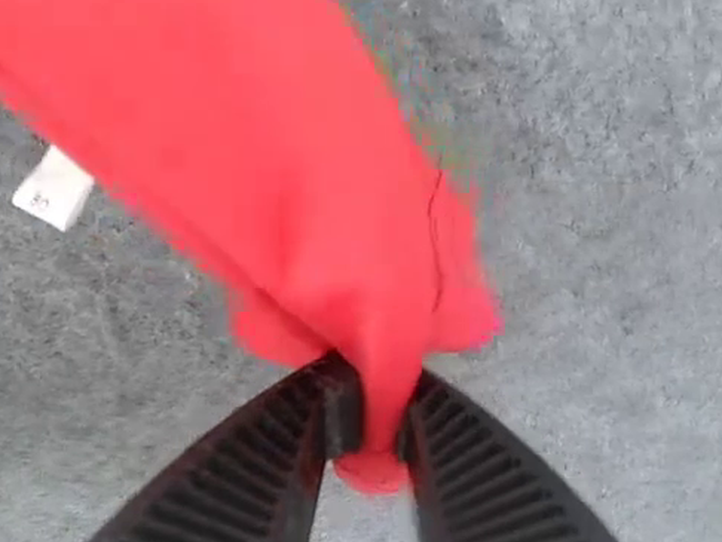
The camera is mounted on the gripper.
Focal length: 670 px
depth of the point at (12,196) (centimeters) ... 24.1
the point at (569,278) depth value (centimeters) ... 29.9
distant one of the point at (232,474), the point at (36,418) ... point at (36,418)
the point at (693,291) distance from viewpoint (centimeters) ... 31.6
